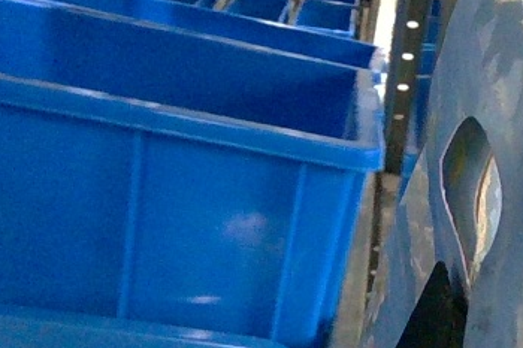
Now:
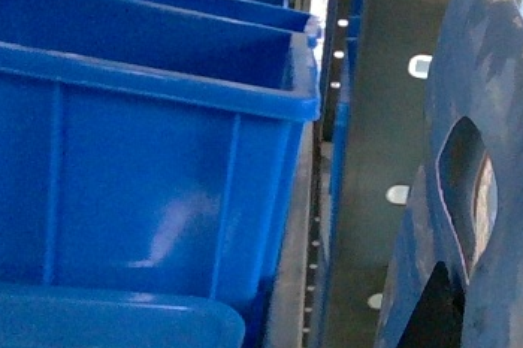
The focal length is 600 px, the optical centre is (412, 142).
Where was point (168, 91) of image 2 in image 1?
[240, 140]
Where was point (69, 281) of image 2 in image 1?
[141, 316]
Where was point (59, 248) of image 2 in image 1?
[133, 284]
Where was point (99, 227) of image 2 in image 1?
[171, 266]
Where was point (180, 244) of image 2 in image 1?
[245, 285]
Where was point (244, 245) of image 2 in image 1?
[306, 289]
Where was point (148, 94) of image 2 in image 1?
[222, 143]
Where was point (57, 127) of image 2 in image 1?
[137, 171]
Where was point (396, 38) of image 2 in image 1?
hidden
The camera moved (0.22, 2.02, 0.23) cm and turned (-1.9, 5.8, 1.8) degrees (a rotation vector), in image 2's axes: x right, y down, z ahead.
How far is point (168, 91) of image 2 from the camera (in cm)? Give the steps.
Match in image 1: (240, 140)
Lens distortion: small
With the camera's turn undone = (240, 140) rotated by (1.9, -5.8, -1.8) degrees = (172, 126)
Disparity in y = 126 - 91 = 35 px
Pixels from centre = 126 - 142 = -16 px
Depth = (focal length · move down - pixels from centre · move ahead) / disparity = (600 · 2.02 - (-16) · 0.23) / 35 = (1212 - (-3.68)) / 35 = 1215.68 / 35 = 34.7 cm
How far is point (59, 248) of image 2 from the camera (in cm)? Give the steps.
Match in image 1: (133, 284)
Lens distortion: small
With the camera's turn undone = (133, 284) rotated by (1.9, -5.8, -1.8) degrees = (62, 280)
Disparity in y = 280 - 248 = 32 px
Pixels from centre = 280 - 142 = 138 px
Depth = (focal length · move down - pixels from centre · move ahead) / disparity = (600 · 2.02 - 138 · 0.23) / 32 = (1212 - 31.74) / 32 = 1180.26 / 32 = 36.9 cm
